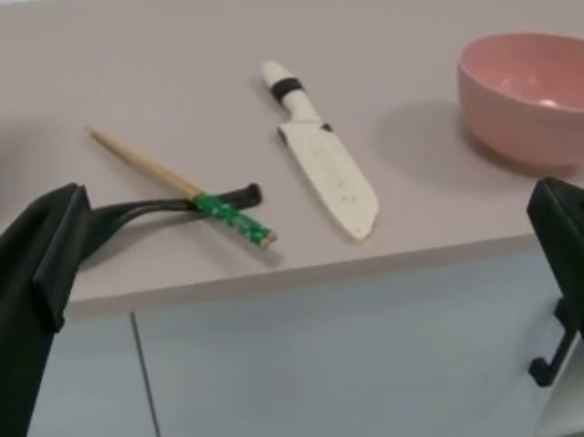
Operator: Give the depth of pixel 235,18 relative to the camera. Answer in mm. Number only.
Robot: 767
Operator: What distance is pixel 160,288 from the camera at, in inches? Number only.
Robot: 14.8
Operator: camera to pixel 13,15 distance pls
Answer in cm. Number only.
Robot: 77.3
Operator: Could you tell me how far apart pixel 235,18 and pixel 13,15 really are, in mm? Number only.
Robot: 292
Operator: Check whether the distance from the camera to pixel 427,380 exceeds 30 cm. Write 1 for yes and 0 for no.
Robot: 1
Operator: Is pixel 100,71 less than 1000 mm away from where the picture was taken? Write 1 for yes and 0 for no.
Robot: 1
